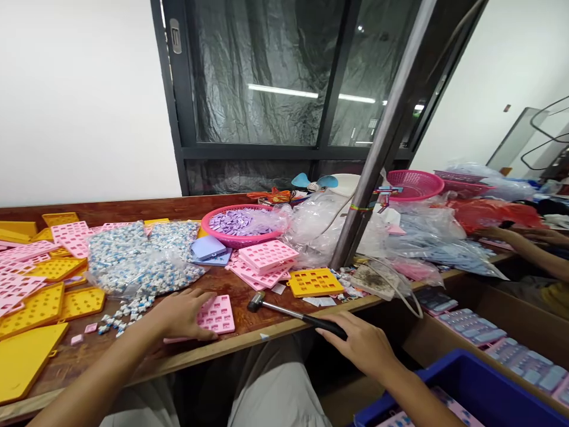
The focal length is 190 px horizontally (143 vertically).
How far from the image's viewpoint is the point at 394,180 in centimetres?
154.0

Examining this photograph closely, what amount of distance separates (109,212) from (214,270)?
60.3 centimetres

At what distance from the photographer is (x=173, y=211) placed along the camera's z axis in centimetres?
81.3

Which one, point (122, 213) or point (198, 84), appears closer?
point (122, 213)

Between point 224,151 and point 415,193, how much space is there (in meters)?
1.24

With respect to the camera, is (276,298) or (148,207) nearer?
(276,298)

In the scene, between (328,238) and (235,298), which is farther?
(328,238)

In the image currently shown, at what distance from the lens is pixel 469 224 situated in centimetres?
119.1

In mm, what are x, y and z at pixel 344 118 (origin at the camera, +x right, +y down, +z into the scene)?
(348, -770, 1245)

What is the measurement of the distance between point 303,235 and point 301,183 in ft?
1.68

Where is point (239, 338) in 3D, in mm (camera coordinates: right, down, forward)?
(-90, 332, 362)

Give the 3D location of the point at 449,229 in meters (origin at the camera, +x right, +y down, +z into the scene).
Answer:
(0.738, 0.097, 1.035)

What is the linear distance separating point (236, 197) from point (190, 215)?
26.0cm

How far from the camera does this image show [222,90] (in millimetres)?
819

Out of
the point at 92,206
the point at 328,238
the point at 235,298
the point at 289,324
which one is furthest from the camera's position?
the point at 92,206

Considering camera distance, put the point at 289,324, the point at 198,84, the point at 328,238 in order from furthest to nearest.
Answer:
the point at 198,84 > the point at 328,238 > the point at 289,324

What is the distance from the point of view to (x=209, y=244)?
0.61 metres

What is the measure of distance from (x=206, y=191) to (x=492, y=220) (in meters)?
1.61

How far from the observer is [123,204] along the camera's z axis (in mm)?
701

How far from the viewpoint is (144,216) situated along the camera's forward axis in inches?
29.97

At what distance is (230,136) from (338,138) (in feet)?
2.43

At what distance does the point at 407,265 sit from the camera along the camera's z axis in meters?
0.69

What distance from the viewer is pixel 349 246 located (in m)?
0.59
